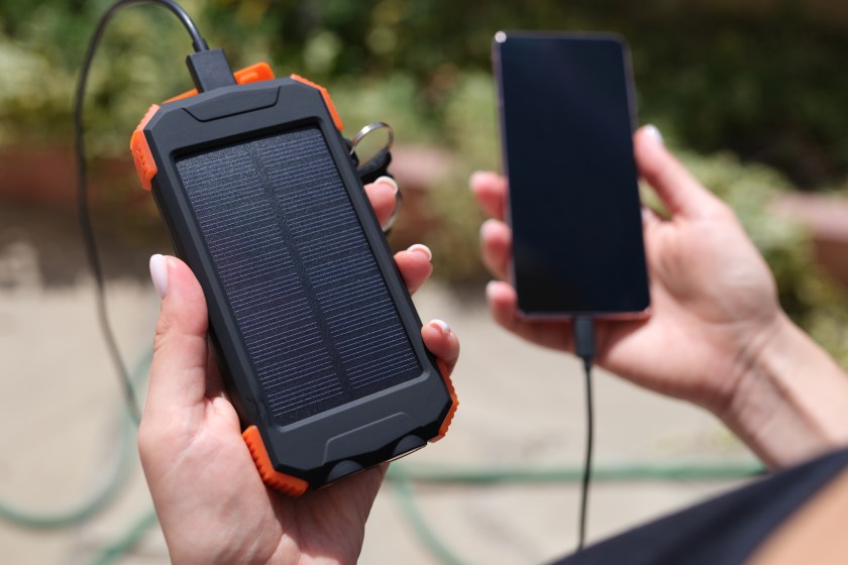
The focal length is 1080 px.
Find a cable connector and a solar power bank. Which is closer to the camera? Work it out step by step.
Cable connector: at (585, 339), depth ~ 52.3 cm
Solar power bank: at (294, 278), depth ~ 42.2 cm
Depths: 42.2 < 52.3
Closer: solar power bank
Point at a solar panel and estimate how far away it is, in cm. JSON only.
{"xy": [297, 271], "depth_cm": 42.3}
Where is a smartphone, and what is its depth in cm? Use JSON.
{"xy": [571, 175], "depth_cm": 54.6}
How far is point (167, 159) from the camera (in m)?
0.41
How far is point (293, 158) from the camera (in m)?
0.43
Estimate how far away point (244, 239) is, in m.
0.42
